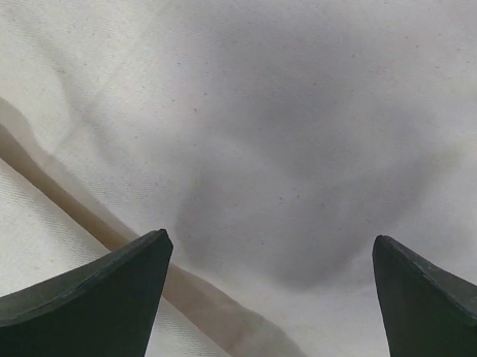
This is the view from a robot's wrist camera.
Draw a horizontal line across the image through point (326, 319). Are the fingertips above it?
Yes.
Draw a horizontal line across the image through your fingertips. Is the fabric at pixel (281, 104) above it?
Yes.
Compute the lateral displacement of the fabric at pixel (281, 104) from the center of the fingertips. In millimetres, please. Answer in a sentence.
With respect to the gripper tips, the lateral displacement of the fabric at pixel (281, 104) is 4 mm to the right.
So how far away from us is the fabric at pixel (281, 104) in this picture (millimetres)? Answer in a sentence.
The estimated depth of the fabric at pixel (281, 104) from the camera is 151 mm.
